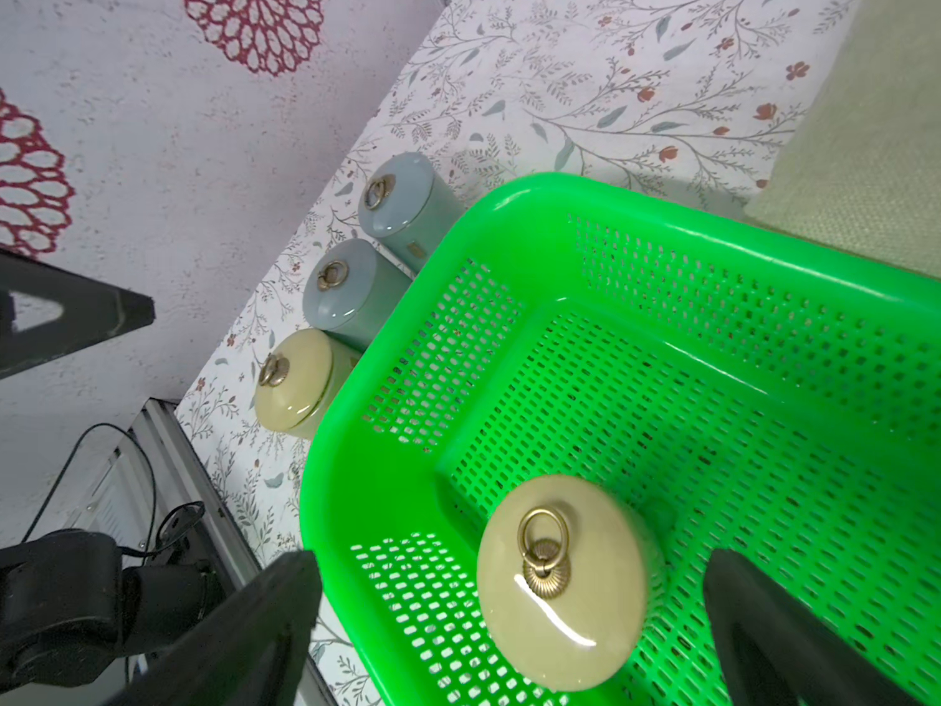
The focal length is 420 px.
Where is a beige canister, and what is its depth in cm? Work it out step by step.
Location: (572, 569)
Endpoints: (482, 541), (643, 623)
Apparent size = √((643 - 482)² + (623 - 541)²) = 181 px
Real size ≈ 7.7 cm
Distance = focal length · real size / apparent size = 420 · 7.7 / 181 = 17.9 cm
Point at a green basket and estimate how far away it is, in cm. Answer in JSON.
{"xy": [829, 414], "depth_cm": 23.8}
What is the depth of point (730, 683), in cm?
8.7
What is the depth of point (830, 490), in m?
0.229
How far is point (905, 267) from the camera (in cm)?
17.0
